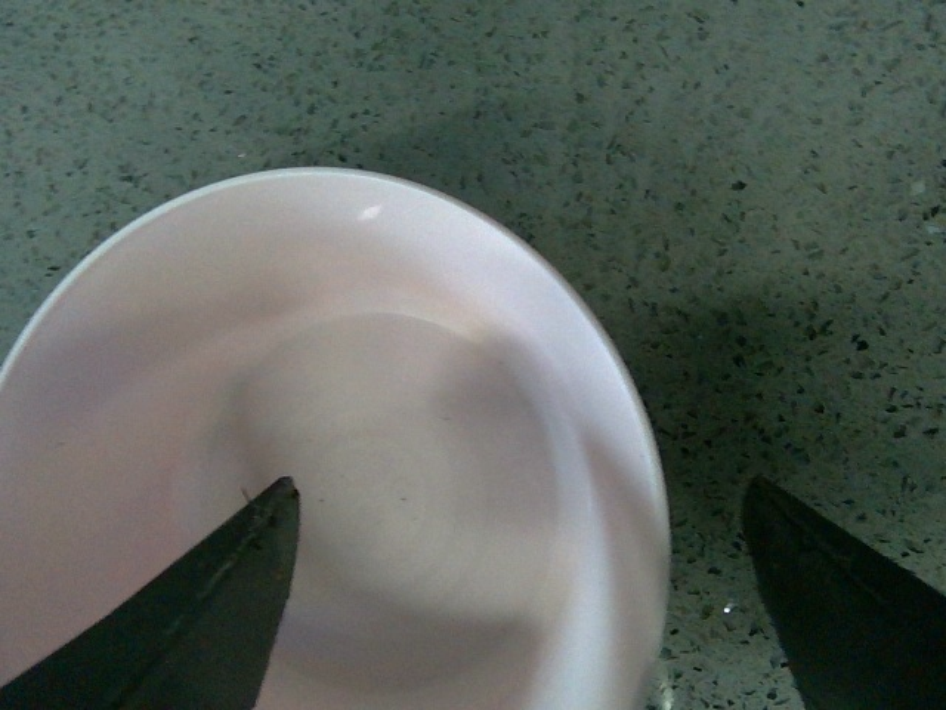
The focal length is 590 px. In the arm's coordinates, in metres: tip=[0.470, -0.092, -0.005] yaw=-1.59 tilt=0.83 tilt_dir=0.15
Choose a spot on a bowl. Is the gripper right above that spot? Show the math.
Bowl: at (343, 332)
Going straight down, the gripper lands at: (532, 503)
Offset right in the image ≈ -0.044 m
Offset up in the image ≈ 0.039 m
Image right, in the arm's axes = (cos(yaw), sin(yaw)) = (cos(-1.59), sin(-1.59)) = (-0.019, -1.000)
Image up, in the arm's axes = (-sin(yaw), cos(yaw)) = (1.000, -0.019)
Move = offset right × image right + offset up × image up = -0.044 × (-0.019, -1.000) + 0.039 × (1.000, -0.019) = (0.040, 0.043) m
Goal = tip + move = (0.470, -0.092) + (0.040, 0.043) = (0.510, -0.049) m
Length of the move = √(0.040² + 0.043²) = 0.059 m
Lined up (within 0.02 m)? 0.059 ≥ 0.02, so no
